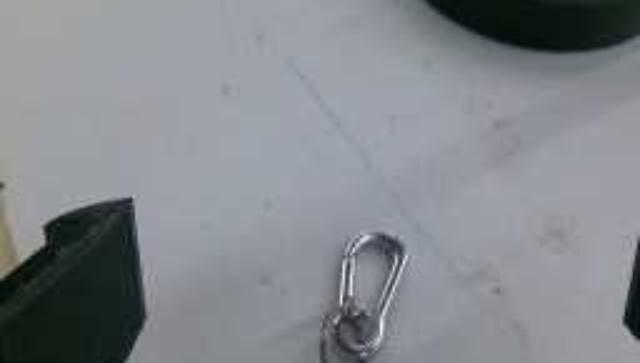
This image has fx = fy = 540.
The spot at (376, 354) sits 18.6 cm from the camera.
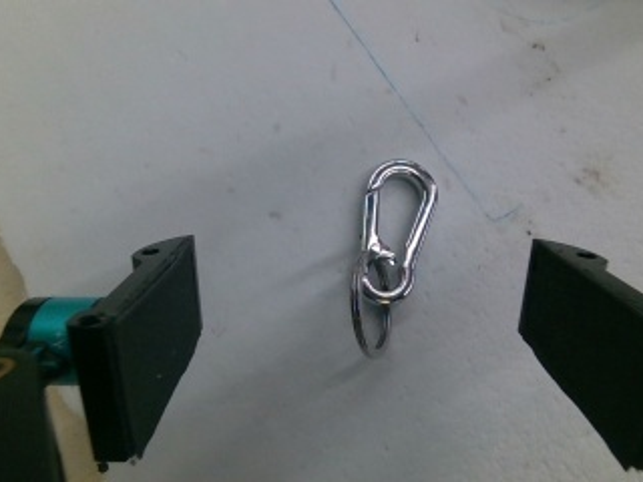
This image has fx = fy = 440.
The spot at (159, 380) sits 7.8 cm from the camera.
